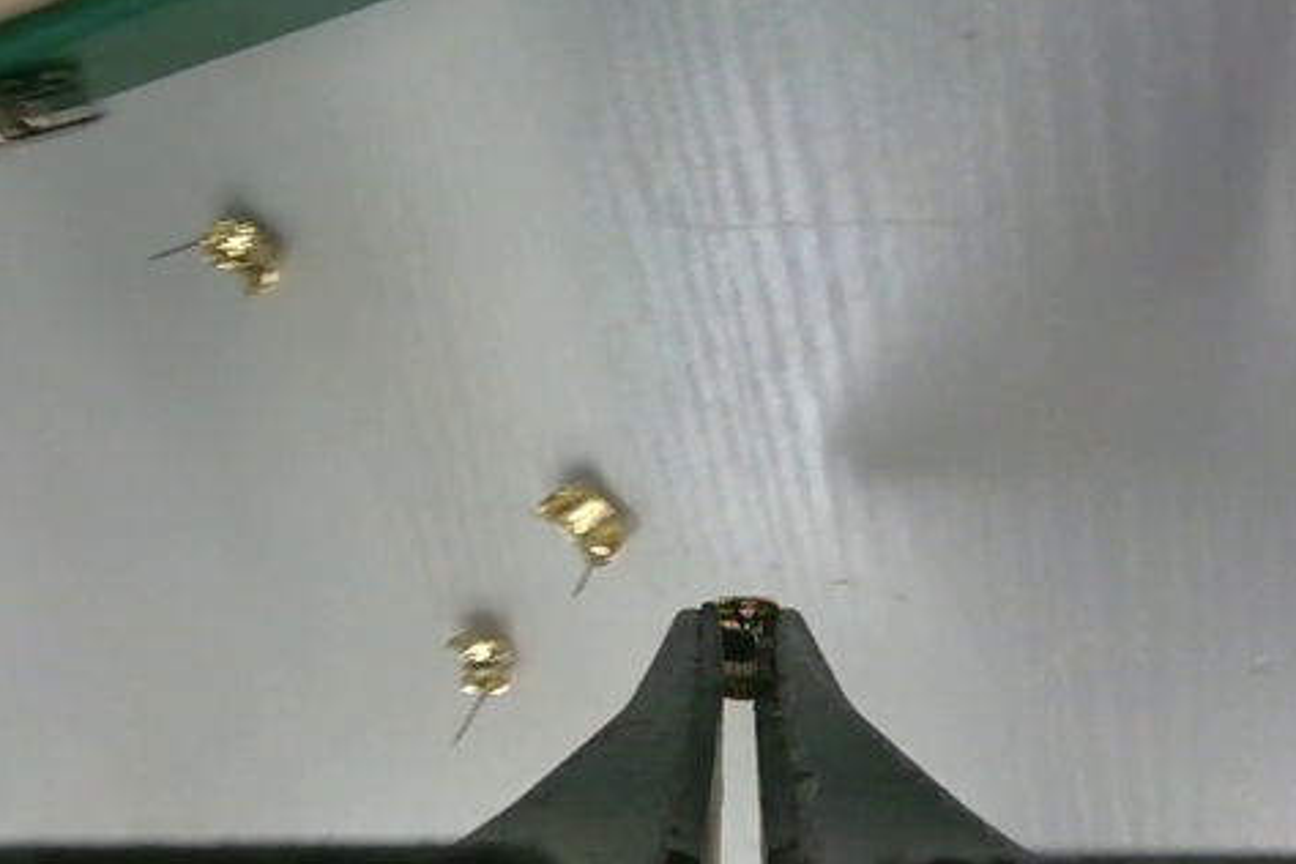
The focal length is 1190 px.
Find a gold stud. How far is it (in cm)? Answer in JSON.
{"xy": [578, 507], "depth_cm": 18.4}
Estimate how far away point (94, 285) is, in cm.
20.0
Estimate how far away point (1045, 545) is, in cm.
16.5
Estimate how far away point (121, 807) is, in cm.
26.7
